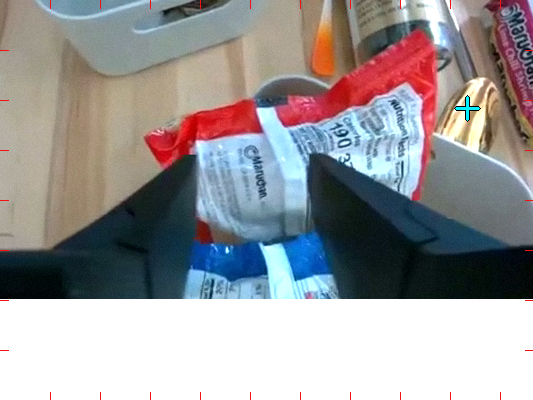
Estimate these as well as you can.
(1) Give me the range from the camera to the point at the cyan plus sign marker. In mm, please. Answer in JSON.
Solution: {"answer_mm": 236}
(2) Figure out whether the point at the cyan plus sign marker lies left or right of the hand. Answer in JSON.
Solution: {"answer": "right"}
